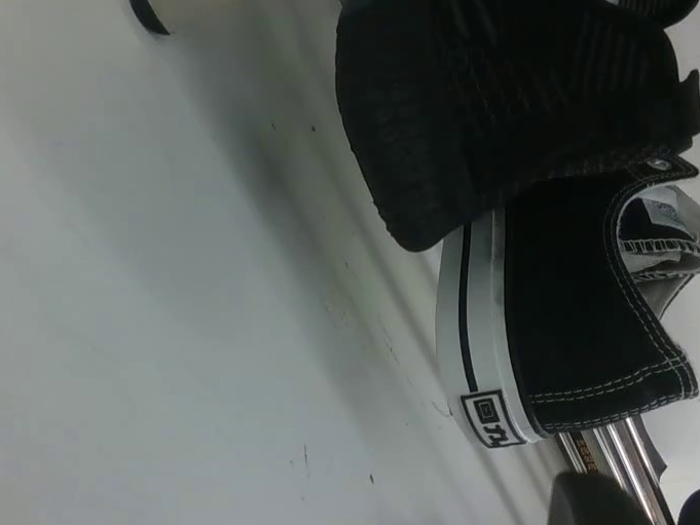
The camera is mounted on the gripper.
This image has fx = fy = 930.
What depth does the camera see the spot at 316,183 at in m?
Roughly 0.474 m from the viewpoint.
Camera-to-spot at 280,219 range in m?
I'd estimate 0.424 m.
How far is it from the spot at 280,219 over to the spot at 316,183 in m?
About 0.056 m apart.
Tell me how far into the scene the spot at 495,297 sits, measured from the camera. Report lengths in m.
Around 0.338 m.
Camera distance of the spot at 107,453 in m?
The depth is 0.271 m.
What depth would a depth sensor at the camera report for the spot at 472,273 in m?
Estimated at 0.351 m.
